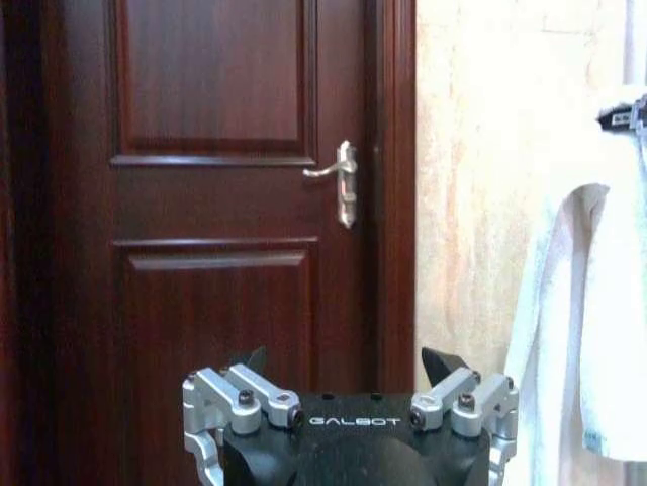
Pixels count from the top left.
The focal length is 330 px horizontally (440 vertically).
In camera coordinates, the spot at pixel column 104, row 398 has a depth of 72.0 centimetres.
The camera's distance to the spot at pixel column 621, row 70 comes out to 75.1 centimetres.
The additional distance from the camera to the spot at pixel column 540, row 183, beyond the spot at pixel column 9, row 240, is 14.5 centimetres.
